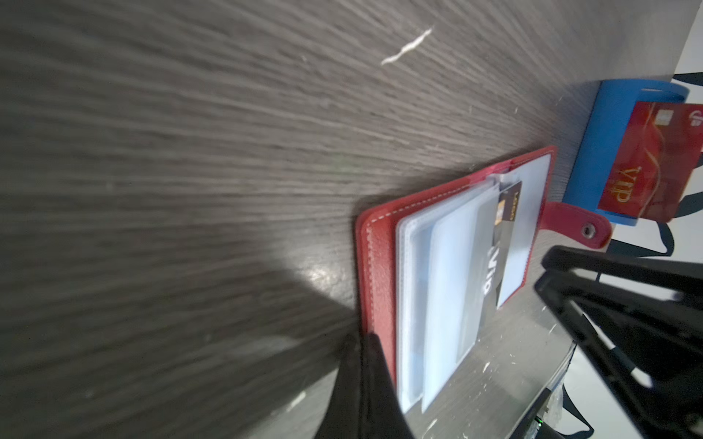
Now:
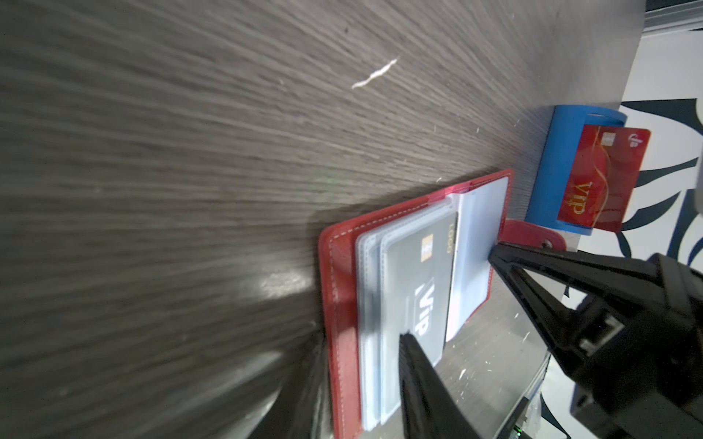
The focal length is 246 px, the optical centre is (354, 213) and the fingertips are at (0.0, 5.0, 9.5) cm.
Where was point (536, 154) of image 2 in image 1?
[577, 137]
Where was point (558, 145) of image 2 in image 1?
[604, 125]
